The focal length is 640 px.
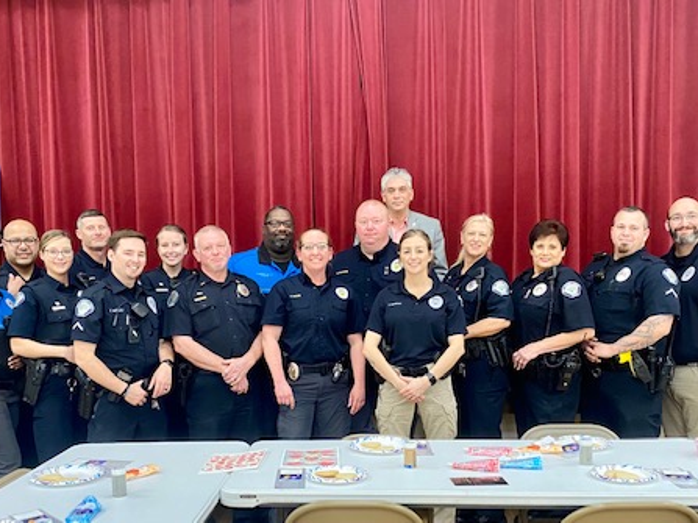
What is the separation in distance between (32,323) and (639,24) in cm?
444

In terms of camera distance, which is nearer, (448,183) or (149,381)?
(149,381)

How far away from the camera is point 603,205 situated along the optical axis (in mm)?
4703

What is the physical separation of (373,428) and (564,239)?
61.3 inches

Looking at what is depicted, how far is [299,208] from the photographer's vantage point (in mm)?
4802

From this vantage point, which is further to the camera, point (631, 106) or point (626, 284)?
point (631, 106)

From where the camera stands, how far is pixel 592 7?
4.66m

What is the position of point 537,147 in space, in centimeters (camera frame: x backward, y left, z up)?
(-468, -136, 82)

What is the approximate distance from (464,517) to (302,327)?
136cm

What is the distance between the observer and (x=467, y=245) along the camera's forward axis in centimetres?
364

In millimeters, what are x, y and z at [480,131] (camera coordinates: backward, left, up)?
(-4696, -953, 945)

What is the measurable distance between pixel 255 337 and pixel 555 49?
3019 millimetres

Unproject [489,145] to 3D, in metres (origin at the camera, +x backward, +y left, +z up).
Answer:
(-4.71, -1.02, 0.84)

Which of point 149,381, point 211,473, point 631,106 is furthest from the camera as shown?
point 631,106

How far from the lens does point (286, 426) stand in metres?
3.40

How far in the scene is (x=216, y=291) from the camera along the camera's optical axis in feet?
11.4

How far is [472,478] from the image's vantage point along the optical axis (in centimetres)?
226

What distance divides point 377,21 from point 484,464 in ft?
11.2

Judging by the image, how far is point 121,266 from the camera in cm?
325

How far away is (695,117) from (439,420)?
3.03m

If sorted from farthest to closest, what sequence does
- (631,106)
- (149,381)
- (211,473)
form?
1. (631,106)
2. (149,381)
3. (211,473)

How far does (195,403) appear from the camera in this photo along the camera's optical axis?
341 centimetres

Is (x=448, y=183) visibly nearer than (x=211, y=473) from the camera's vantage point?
No
